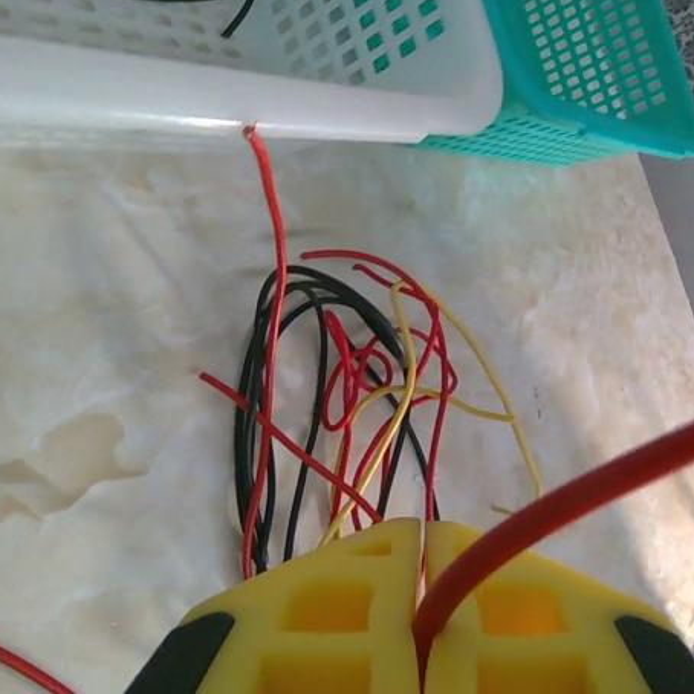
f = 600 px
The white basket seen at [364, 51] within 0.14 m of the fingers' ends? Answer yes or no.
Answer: no
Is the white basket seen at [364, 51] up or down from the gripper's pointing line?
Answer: up
